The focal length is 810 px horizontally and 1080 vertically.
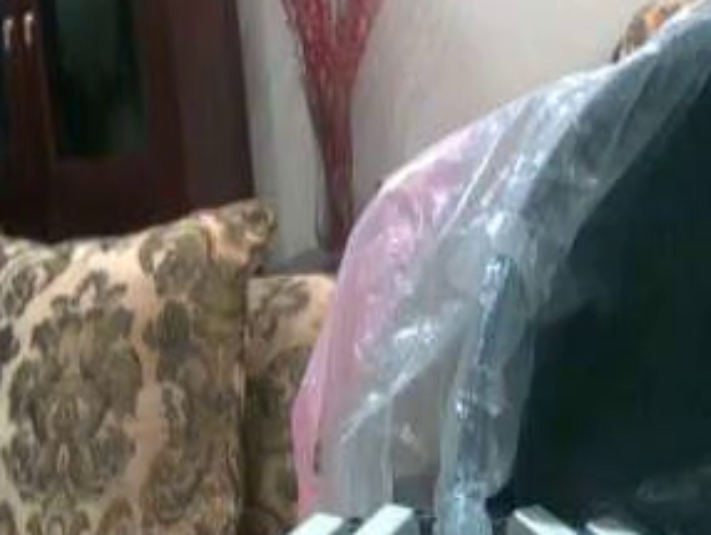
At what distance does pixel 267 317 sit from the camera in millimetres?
1030

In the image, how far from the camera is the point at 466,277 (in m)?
0.191

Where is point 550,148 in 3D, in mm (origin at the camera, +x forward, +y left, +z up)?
(186, -46, 21)

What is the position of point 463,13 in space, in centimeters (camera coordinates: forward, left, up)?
(225.4, -30.8, 54.0)

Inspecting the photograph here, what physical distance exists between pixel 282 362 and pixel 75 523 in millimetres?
262

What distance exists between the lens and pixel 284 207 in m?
2.471

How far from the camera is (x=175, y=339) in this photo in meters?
0.937

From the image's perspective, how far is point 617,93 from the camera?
0.192m

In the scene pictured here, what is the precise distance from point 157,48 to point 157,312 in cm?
133.9

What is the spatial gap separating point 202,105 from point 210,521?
1518mm

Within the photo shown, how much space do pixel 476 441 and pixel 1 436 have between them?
0.910 metres

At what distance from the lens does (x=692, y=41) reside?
19.6cm

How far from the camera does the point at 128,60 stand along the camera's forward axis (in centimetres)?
220.7

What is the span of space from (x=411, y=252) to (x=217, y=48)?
2251mm

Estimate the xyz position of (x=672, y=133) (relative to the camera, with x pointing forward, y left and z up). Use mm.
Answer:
(209, -84, 27)

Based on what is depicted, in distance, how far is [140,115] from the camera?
2.215 m

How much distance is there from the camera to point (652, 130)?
199 mm
